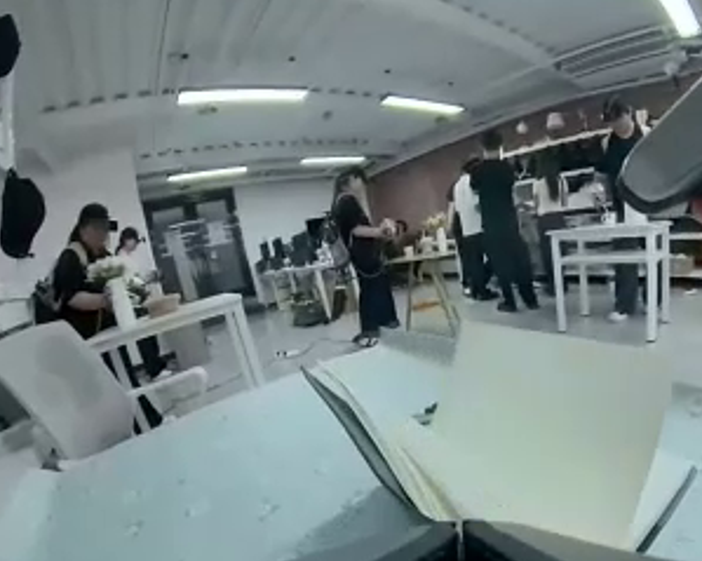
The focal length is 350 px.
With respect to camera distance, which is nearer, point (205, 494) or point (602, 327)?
point (205, 494)

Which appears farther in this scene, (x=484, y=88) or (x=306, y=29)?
(x=484, y=88)

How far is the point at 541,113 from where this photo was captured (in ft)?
14.060

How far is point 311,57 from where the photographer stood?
138.97 inches

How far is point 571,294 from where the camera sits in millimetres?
3406

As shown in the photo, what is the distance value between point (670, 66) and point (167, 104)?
5305 mm

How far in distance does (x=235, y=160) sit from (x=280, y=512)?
20.019 ft

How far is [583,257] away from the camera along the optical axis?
2272mm

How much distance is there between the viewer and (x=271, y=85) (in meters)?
4.019

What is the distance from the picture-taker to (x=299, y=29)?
9.823 feet

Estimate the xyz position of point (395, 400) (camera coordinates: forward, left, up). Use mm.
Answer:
(467, -57, -164)

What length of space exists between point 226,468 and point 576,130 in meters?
5.029

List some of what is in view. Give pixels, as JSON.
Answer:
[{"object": "cover", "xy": [379, 437]}]

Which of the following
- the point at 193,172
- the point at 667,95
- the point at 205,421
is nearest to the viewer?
the point at 205,421

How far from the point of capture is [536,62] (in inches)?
132.46

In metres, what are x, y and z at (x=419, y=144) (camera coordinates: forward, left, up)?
(5.783, -1.044, 2.293)

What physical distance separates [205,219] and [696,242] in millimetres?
6870

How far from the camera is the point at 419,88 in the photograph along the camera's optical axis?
4.493m
